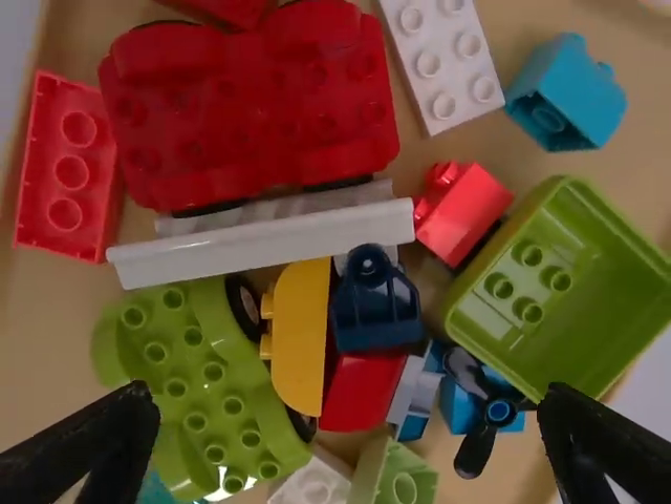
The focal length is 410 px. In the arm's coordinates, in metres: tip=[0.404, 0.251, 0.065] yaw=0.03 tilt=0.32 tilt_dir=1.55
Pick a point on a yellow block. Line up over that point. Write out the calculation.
Yellow block: at (297, 303)
Spot straight below the gripper: (343, 330)
Error right in the image ≈ -0.016 m
Error up in the image ≈ 0.009 m
Image right, in the arm's axes = (cos(yaw), sin(yaw)) = (cos(0.03), sin(0.03)) = (1.000, 0.030)
Image up, in the arm's axes = (-sin(yaw), cos(yaw)) = (-0.030, 1.000)
Move = error right × image right + error up × image up = -0.016 × (1.000, 0.030) + 0.009 × (-0.030, 1.000) = (-0.016, 0.009) m
Goal = tip + move = (0.404, 0.251) + (-0.016, 0.009) = (0.388, 0.260) m
Distance to move = √((-0.016)² + 0.009²) = 0.018 m
Lined up before the move (within 0.02 m)? 0.018 < 0.02, so yes
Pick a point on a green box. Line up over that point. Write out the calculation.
Green box: at (562, 299)
Spot straight below the gripper: (343, 330)
Error right in the image ≈ 0.088 m
Error up in the image ≈ 0.006 m
Image right, in the arm's axes = (cos(yaw), sin(yaw)) = (cos(0.03), sin(0.03)) = (1.000, 0.030)
Image up, in the arm's axes = (-sin(yaw), cos(yaw)) = (-0.030, 1.000)
Move = error right × image right + error up × image up = 0.088 × (1.000, 0.030) + 0.006 × (-0.030, 1.000) = (0.088, 0.009) m
Goal = tip + move = (0.404, 0.251) + (0.088, 0.009) = (0.492, 0.260) m
Distance to move = √(0.088² + 0.009²) = 0.088 m
Lined up before the move (within 0.02 m)? 0.088 ≥ 0.02, so no
